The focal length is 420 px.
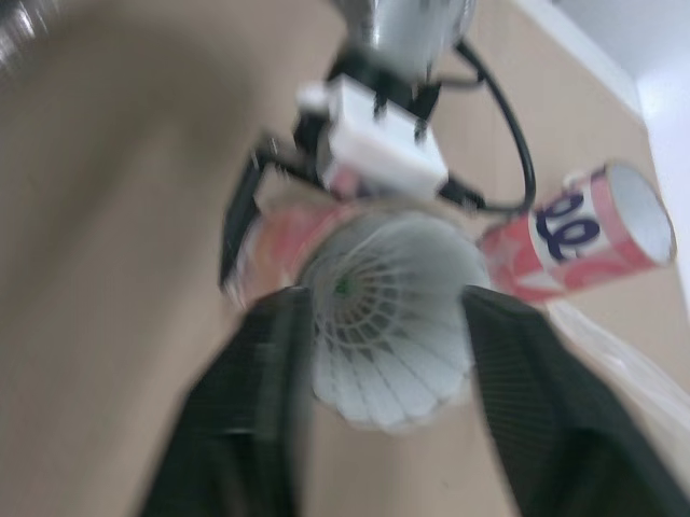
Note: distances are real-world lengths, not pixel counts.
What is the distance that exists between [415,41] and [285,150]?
0.076 m

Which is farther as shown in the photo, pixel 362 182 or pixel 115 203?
pixel 115 203

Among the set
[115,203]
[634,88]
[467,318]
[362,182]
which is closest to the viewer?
[467,318]

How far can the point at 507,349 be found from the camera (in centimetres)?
7.3

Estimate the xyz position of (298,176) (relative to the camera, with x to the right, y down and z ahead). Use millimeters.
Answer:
(-22, -38, 194)

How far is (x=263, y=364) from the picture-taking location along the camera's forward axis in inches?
2.59

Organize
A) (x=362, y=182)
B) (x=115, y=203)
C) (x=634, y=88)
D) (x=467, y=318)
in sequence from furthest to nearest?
(x=634, y=88)
(x=115, y=203)
(x=362, y=182)
(x=467, y=318)

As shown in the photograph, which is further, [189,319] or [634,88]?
[634,88]

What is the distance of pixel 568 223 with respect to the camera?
0.810 ft

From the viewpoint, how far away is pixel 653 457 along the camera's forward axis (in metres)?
0.058

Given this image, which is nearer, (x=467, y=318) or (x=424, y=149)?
(x=467, y=318)

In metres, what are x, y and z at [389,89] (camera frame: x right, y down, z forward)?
(0.020, -0.079, 0.197)

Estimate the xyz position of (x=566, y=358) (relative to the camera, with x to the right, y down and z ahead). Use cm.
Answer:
(3.5, 1.6, 6.6)

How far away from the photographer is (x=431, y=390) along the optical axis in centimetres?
13.9

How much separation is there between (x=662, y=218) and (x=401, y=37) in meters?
0.196

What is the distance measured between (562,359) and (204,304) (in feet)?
0.664

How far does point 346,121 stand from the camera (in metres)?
0.151

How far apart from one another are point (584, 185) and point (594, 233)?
0.030 meters

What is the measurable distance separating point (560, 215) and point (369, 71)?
0.475 feet

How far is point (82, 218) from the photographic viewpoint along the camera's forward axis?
219mm

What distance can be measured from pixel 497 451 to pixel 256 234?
13.5 cm

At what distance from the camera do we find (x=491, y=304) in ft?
0.278

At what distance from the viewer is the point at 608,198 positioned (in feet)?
0.752
